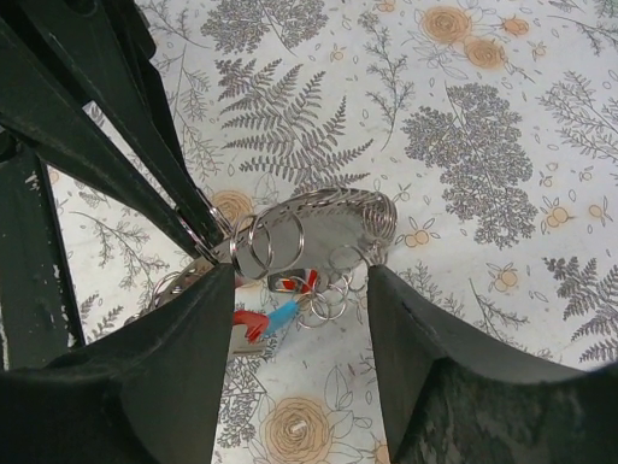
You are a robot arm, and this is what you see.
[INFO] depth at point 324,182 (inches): 13.1
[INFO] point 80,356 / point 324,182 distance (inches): 10.5
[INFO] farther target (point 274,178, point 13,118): point 274,178
